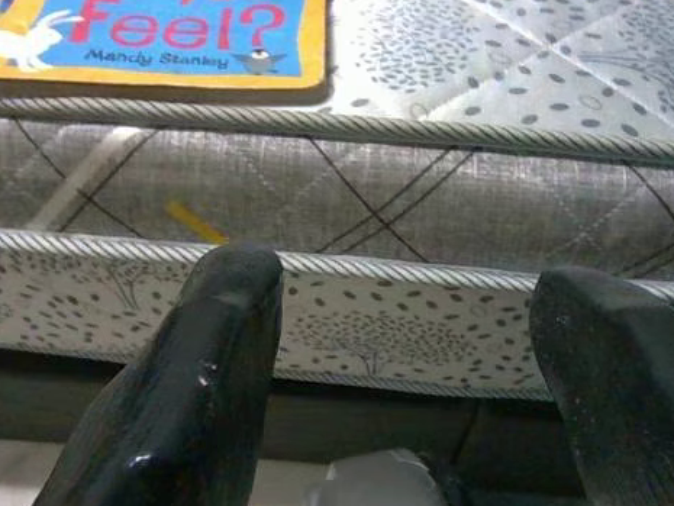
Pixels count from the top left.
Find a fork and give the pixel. I don't see a fork.
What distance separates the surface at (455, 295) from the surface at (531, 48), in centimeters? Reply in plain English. The vector from the surface at (455, 295) to the surface at (531, 48) has a length of 14.0 centimeters.
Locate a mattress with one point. (383, 199)
